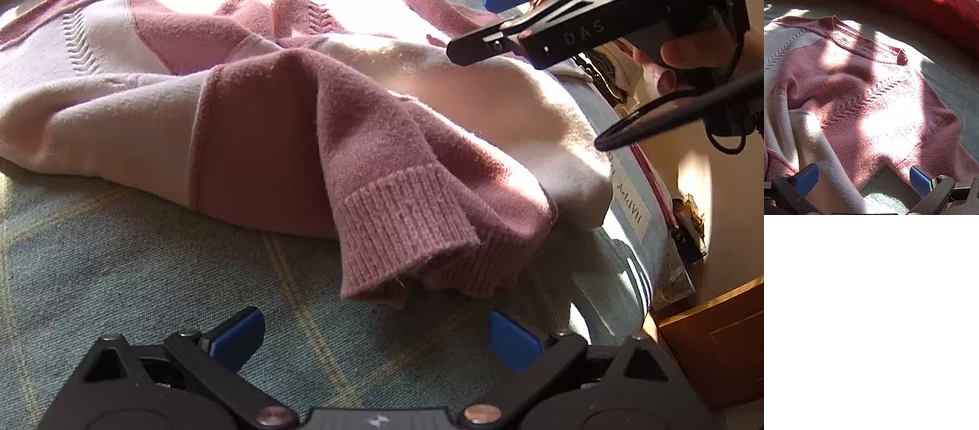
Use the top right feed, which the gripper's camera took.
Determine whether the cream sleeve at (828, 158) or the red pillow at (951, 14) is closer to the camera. cream sleeve
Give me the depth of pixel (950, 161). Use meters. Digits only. 0.239
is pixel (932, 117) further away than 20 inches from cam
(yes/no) no
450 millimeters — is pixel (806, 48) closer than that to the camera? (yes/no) yes
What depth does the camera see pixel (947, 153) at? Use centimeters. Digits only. 24.6
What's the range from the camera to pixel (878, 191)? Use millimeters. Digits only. 209
